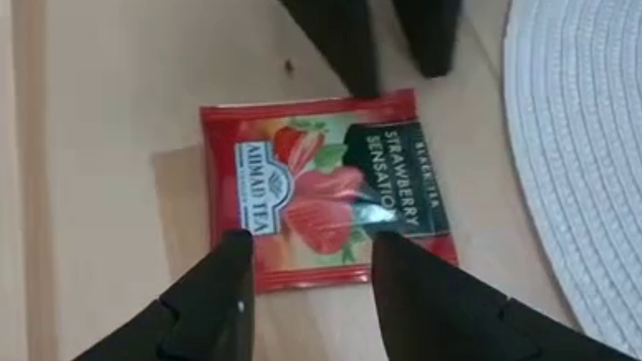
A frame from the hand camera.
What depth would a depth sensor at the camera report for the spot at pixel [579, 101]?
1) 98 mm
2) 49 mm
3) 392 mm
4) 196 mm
4)
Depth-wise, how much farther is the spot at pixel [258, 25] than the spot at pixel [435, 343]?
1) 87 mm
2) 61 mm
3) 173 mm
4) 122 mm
4)
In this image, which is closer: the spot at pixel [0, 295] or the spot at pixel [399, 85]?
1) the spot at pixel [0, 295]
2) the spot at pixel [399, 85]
1)
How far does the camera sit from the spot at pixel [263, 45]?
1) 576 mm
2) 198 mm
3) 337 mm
2)
